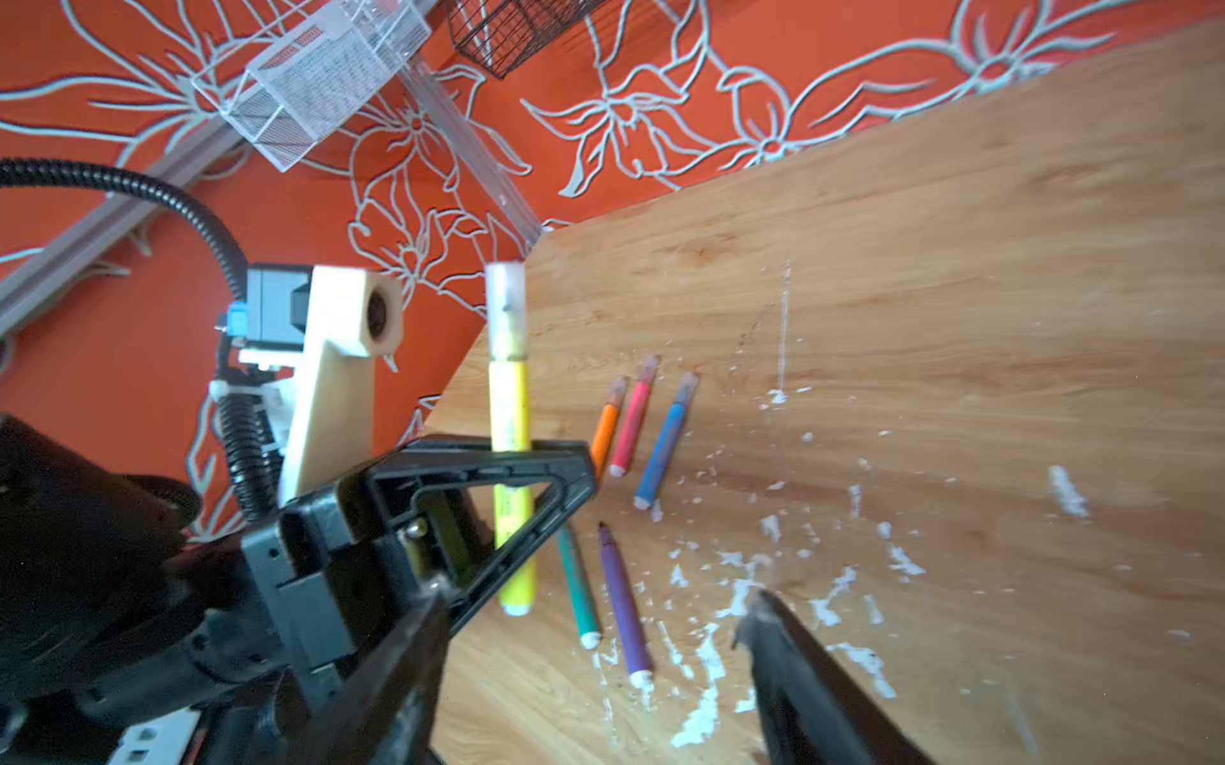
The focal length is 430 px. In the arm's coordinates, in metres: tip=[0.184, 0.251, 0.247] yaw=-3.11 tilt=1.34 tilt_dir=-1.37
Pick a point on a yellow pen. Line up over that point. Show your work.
Yellow pen: pixel (509, 410)
Where the gripper would land: (852, 753)
Gap right in the image ≈ -0.040 m
Gap up in the image ≈ 0.077 m
Image right, in the arm's axes = (cos(yaw), sin(yaw)) = (cos(-3.11), sin(-3.11)) = (-1.000, -0.032)
Image up, in the arm's axes = (-sin(yaw), cos(yaw)) = (0.032, -1.000)
Move = gap right × image right + gap up × image up = -0.040 × (-1.000, -0.032) + 0.077 × (0.032, -1.000) = (0.042, -0.076) m
Goal = tip + move = (0.184, 0.251) + (0.042, -0.076) = (0.226, 0.175) m
Length of the move = √(0.042² + (-0.076)²) = 0.087 m
Lined up before the move (within 0.02 m)? 0.087 ≥ 0.02, so no
